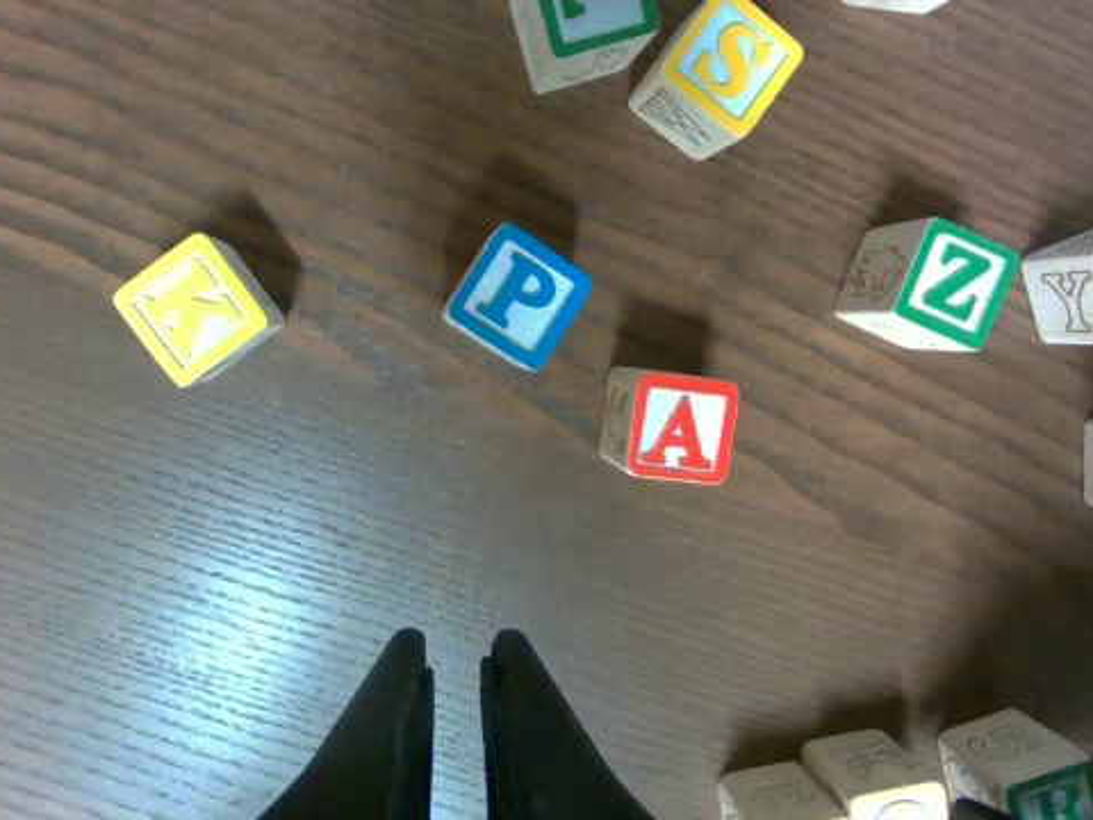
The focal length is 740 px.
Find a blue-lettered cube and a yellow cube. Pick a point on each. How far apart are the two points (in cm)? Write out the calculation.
Blue-lettered cube: at (520, 297), depth ≈ 19.8 cm
Yellow cube: at (196, 308), depth ≈ 19.3 cm
Offset in the image plane ≈ 8.5 cm
Depth offset = 19.8 - 19.3 = 0.5 cm
Total distance = √(offset in the image plane² + depth offset²) = √(8.5² + 0.5²) = 8.5 cm
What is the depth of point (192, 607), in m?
0.23
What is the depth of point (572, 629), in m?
0.24
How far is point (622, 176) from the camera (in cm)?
22.6
